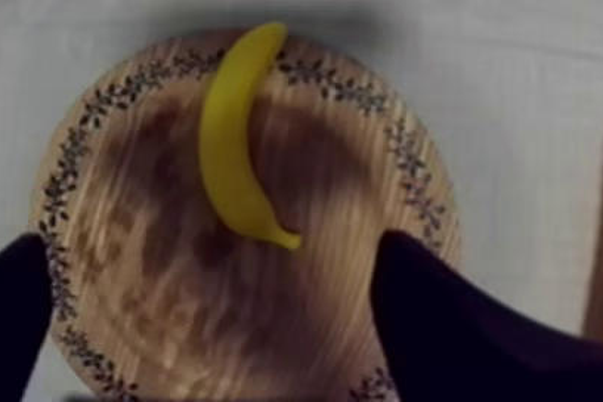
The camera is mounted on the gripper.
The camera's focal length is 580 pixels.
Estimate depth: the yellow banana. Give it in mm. Close to 362 mm.
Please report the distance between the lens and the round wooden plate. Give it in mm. I'd estimate 400 mm.
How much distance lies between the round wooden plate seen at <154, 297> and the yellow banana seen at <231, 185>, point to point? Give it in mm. It's about 110 mm.
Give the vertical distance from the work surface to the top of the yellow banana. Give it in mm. Its top is 42 mm up.
